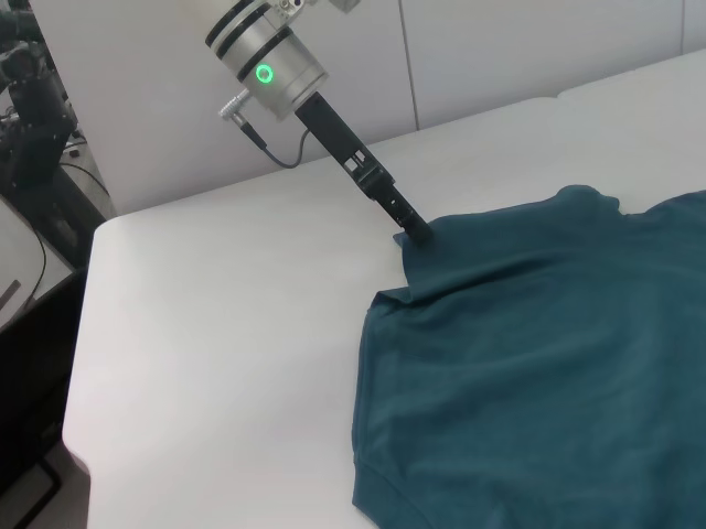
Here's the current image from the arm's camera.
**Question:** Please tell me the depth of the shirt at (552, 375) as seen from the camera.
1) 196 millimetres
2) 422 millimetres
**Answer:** 2

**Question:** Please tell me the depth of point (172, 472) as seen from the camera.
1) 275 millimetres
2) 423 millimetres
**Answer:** 2

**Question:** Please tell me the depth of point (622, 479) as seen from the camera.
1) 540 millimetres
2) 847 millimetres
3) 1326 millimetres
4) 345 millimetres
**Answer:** 4

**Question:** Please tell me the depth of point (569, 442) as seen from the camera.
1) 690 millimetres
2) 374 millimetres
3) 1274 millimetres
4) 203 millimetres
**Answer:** 2

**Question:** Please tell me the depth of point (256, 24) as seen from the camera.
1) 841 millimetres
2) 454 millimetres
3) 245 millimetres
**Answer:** 2

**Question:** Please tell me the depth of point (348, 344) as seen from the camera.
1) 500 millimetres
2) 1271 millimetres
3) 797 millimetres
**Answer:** 1

